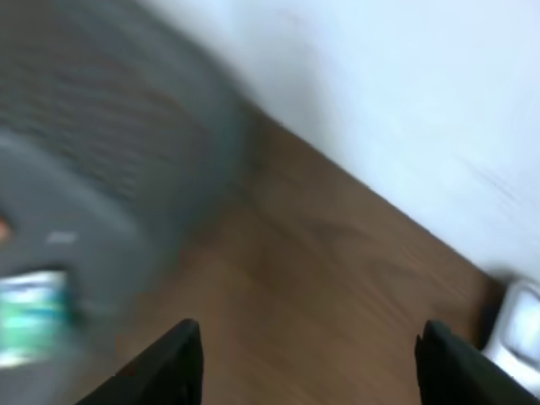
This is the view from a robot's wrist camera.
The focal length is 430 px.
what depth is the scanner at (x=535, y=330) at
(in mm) 506 millimetres
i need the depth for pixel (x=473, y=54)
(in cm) 38.2 centimetres
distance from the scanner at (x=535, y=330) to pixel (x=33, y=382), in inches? 21.6 inches
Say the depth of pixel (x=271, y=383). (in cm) 47.1 centimetres
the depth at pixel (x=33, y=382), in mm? 387 millimetres
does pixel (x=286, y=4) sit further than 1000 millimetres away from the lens no
